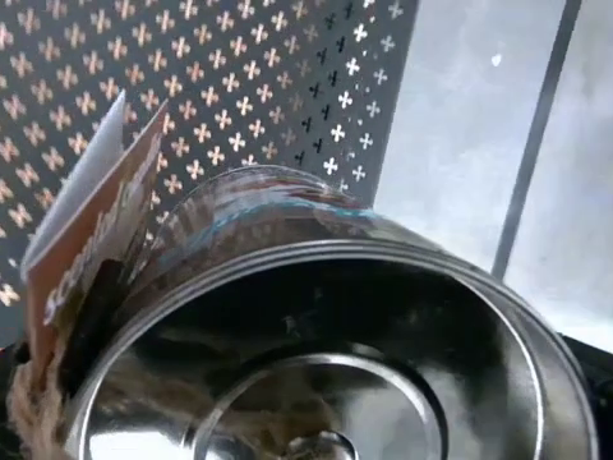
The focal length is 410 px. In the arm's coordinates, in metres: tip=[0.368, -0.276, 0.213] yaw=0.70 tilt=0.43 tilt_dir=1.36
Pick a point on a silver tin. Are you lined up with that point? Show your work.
Silver tin: at (344, 345)
Spot straight below the gripper: (287, 300)
Gap right in the picture ≈ -0.003 m
Gap up in the picture ≈ 0.000 m
Picture right, in the arm's axes = (cos(yaw), sin(yaw)) = (cos(0.70), sin(0.70)) = (0.765, 0.644)
Picture up, in the arm's axes = (-sin(yaw), cos(yaw)) = (-0.644, 0.765)
Move = gap right * picture right + gap up * picture up = -0.003 * (0.765, 0.644) + 0.000 * (-0.644, 0.765) = (-0.002, -0.002) m
Goal = tip + move = (0.368, -0.276) + (-0.002, -0.002) = (0.366, -0.278) m
Length of the move = sqrt((-0.002)^2 + (-0.002)^2) = 0.003 m
Lined up (within 0.02 m)? 0.003 < 0.02, so yes
